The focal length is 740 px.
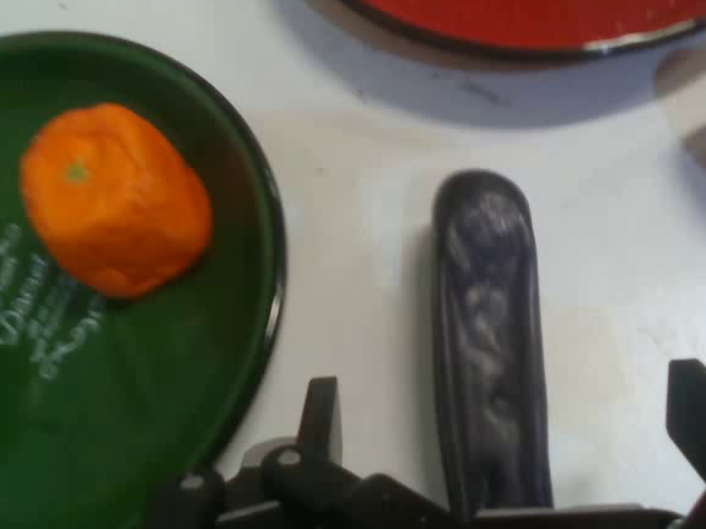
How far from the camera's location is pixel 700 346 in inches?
10.23

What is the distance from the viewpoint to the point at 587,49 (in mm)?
272

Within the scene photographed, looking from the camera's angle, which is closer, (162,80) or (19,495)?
(19,495)

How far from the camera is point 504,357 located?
0.765 feet

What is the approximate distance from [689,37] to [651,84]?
29mm

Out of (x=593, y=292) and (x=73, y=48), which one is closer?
(x=593, y=292)

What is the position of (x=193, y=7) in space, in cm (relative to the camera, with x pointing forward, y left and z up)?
(34.9, 7.4, 11.9)

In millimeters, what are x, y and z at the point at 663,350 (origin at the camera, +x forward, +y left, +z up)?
(261, -109, -30)

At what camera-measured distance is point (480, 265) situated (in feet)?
0.797

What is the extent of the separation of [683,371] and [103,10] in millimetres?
305

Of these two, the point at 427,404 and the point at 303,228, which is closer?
the point at 427,404

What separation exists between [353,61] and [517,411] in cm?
17.4

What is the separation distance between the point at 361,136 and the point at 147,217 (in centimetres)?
9.8

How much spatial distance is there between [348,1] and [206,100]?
0.067 m

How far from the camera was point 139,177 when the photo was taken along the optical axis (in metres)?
0.257

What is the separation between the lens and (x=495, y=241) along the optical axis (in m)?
0.246

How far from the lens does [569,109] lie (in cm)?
30.4

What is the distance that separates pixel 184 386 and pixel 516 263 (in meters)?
0.128

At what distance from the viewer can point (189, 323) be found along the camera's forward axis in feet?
0.935

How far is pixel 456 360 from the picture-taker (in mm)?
233

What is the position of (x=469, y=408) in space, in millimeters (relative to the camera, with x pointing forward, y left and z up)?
(228, -36, -44)
